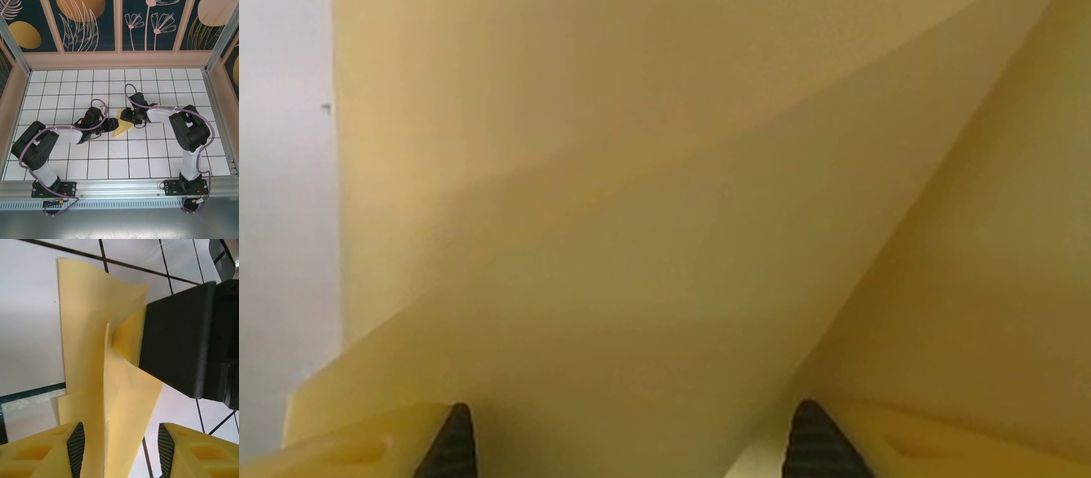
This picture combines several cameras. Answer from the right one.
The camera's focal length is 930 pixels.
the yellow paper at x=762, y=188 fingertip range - 29 millimeters
